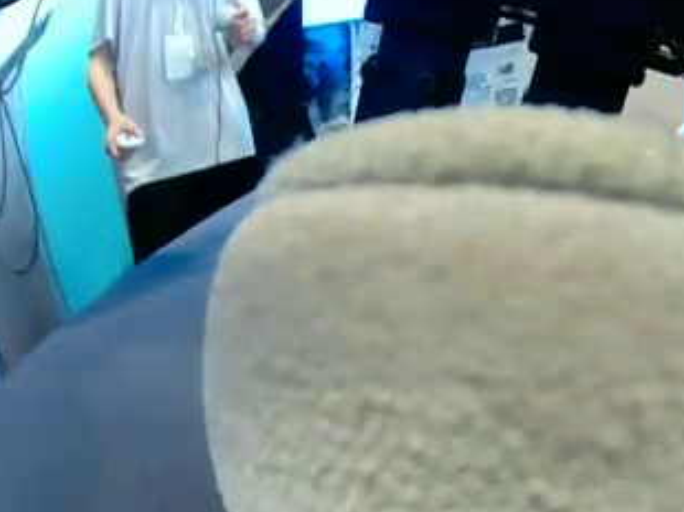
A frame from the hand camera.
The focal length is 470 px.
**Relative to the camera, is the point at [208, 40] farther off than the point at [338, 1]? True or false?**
False.

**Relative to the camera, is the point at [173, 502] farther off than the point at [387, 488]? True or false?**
True.

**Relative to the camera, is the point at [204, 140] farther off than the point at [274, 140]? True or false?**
False.

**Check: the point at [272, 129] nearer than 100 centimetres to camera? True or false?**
False.

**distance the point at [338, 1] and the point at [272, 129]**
62.0 centimetres.

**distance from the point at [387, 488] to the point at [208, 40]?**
135.5 centimetres.

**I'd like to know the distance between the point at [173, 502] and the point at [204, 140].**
115.6 centimetres.

